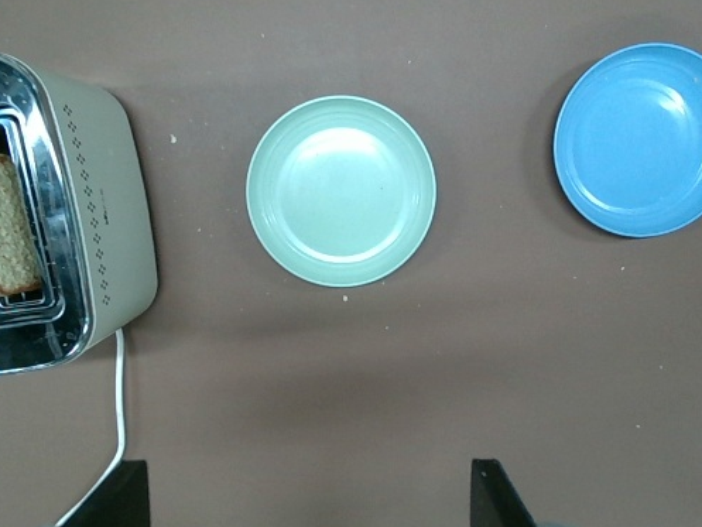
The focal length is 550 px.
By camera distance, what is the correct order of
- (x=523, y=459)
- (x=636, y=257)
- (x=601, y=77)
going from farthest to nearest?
(x=523, y=459)
(x=636, y=257)
(x=601, y=77)

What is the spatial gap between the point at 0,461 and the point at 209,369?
28.0 centimetres

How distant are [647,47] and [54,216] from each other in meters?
0.58

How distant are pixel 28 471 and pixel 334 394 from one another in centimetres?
37.8

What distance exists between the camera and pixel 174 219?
1.968ft

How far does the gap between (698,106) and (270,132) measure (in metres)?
0.45

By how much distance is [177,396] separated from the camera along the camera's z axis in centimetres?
63.3

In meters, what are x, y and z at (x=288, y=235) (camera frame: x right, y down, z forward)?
(-0.068, -0.031, 0.597)

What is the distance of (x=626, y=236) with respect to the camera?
1.919 ft

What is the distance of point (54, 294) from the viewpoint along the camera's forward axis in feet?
1.41

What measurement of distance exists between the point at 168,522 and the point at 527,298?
0.51m

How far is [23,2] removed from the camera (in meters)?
0.56

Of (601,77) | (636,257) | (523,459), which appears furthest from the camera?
(523,459)

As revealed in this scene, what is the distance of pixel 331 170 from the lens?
1.928ft

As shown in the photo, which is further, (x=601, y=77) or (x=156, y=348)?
(x=156, y=348)

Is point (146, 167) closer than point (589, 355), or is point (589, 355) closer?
point (146, 167)

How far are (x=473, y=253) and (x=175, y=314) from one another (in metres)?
0.34

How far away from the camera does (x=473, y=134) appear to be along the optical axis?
588 millimetres

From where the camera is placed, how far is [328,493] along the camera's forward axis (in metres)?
0.66

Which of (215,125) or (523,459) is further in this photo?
(523,459)

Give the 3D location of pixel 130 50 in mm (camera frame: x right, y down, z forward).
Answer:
(-232, -224, 570)

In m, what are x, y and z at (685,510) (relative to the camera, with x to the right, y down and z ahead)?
(0.408, 0.301, 0.664)

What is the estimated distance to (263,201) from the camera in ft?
1.92
